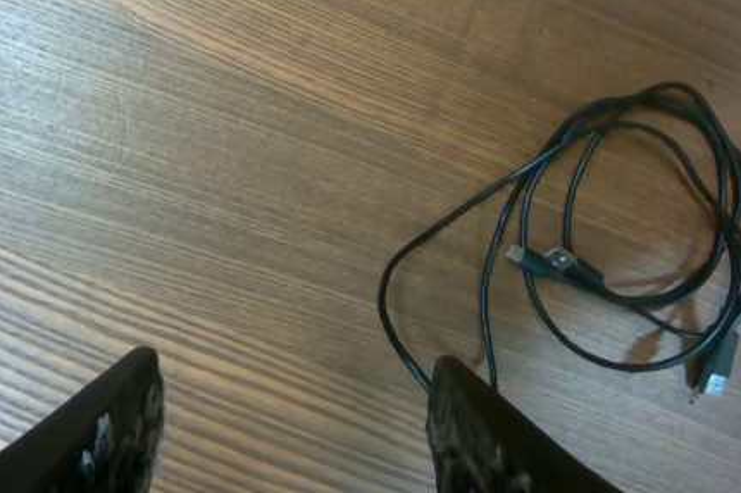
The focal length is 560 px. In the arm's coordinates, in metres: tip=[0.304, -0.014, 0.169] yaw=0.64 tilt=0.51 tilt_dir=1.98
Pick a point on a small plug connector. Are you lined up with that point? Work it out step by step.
Small plug connector: at (717, 364)
Spot straight below the gripper: (254, 265)
Gap right in the image ≈ 0.255 m
Gap up in the image ≈ -0.056 m
Image right, in the arm's axes = (cos(yaw), sin(yaw)) = (cos(0.64), sin(0.64)) = (0.802, 0.597)
Image up, in the arm's axes = (-sin(yaw), cos(yaw)) = (-0.597, 0.802)
Move = gap right × image right + gap up × image up = 0.255 × (0.802, 0.597) + (-0.056) × (-0.597, 0.802) = (0.238, 0.107) m
New position = tip + move = (0.304, -0.014) + (0.238, 0.107) = (0.542, 0.093) m
Distance to move = √(0.238² + 0.107²) = 0.261 m
Lined up (within 0.02 m)? 0.261 ≥ 0.02, so no
